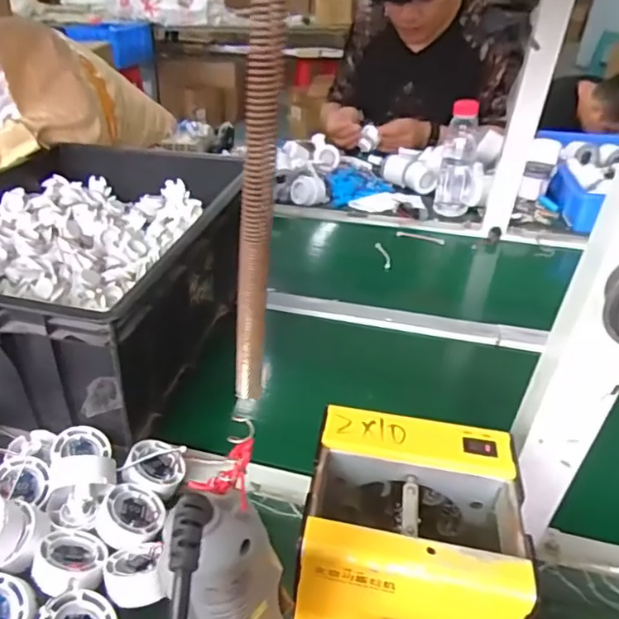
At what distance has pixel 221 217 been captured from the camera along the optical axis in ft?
2.176

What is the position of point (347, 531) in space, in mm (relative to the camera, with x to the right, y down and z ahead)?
(22, 126, 311)

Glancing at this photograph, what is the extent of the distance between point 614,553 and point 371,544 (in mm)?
291

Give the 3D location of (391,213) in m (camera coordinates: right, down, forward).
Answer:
(0.148, -0.177, 1.094)

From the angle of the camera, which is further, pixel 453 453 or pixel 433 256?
pixel 433 256

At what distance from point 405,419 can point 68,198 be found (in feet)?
2.049

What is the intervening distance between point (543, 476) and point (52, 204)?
2.218 feet

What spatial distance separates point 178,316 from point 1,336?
190 millimetres

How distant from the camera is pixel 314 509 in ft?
1.076

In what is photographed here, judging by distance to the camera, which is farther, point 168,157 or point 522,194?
point 522,194

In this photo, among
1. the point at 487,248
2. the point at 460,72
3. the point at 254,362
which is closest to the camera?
the point at 254,362

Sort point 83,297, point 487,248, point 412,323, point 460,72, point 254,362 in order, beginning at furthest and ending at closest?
point 460,72
point 487,248
point 412,323
point 83,297
point 254,362

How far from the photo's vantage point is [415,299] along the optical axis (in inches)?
50.81

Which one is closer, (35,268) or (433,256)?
(35,268)

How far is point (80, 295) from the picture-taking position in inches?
26.08

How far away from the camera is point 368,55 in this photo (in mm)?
1593

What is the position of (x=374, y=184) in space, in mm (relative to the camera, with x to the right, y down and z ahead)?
(126, -248, 1182)

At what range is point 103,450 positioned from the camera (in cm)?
50.3

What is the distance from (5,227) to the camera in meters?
0.709

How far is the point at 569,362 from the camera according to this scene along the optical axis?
377 millimetres

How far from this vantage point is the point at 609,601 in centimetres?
44.3

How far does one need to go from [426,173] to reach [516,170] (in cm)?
22.7

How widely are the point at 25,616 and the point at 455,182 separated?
0.981 meters
